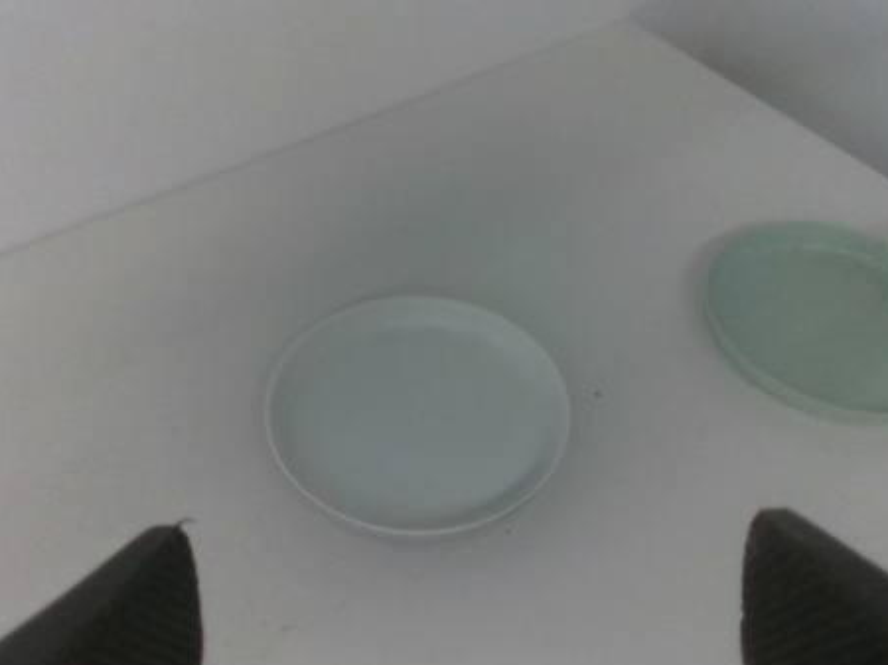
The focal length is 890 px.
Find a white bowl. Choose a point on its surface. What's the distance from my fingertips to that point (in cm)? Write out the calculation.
Where the fingertips would meet: at (477, 574), depth ≈ 11.9 cm
White bowl: at (419, 413), depth ≈ 56.7 cm
Ahead = object depth - fingertip depth = 56.7 - 11.9 = 44.8 cm
Right of the fingertips ≈ -2.3 cm
Down from the fingertips ≈ 0.6 cm
Straight-line distance = √(ahead² + right² + down²) = √(44.8² + (-2.3)² + 0.6²) = 44.9 cm
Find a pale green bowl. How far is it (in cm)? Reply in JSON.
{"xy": [837, 318], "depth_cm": 63.7}
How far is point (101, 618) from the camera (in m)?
0.091
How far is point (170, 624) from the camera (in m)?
0.107
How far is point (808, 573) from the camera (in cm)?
9.8
